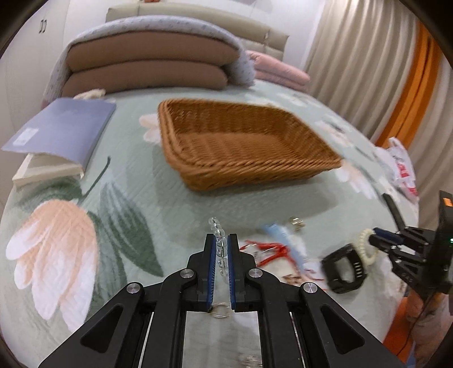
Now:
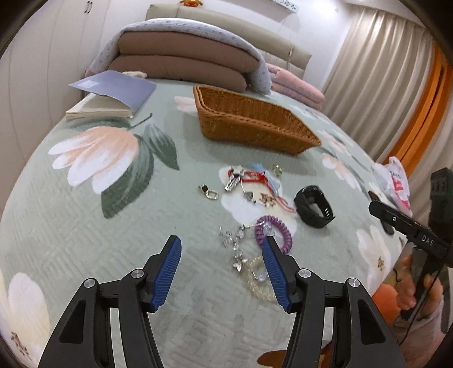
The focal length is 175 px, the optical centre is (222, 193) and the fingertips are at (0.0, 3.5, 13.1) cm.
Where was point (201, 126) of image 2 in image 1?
[180, 176]
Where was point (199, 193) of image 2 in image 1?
[202, 314]
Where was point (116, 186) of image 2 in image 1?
[92, 321]
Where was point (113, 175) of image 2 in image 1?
[82, 301]
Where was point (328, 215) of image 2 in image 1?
[360, 272]
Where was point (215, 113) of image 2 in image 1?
[199, 167]
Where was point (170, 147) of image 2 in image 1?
[141, 231]
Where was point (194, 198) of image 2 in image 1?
[198, 323]
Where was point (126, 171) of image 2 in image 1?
[94, 293]
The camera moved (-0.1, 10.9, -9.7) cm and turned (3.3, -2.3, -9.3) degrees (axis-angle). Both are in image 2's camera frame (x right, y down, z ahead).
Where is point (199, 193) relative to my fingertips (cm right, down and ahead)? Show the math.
Same point in image 1: (202, 314)
Lens distortion: too large to triangulate
Depth: about 21.9 cm
Right of the camera = (x - centre x) * depth / focal length = (199 - 222) * 21.9 / 175 = -2.9 cm
Down from the camera = (y - centre y) * depth / focal length = (193 - 193) * 21.9 / 175 = 0.0 cm
Offset = (right, down, depth) - fingertips = (-2.9, 0.0, 21.9) - (0.0, 3.5, 13.1) = (-2.9, -3.5, 8.8) cm
Between the fingers? no
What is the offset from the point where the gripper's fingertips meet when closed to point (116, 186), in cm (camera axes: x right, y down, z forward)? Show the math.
Same point in image 1: (92, 321)
Lens distortion: too large to triangulate
Depth: about 18.6 cm
Right of the camera: about -13.0 cm
Down from the camera: about -0.9 cm
Offset = (right, down, depth) - fingertips = (-13.0, -0.9, 18.6) - (0.0, 3.5, 13.1) = (-13.0, -4.4, 5.5) cm
Between the fingers? no
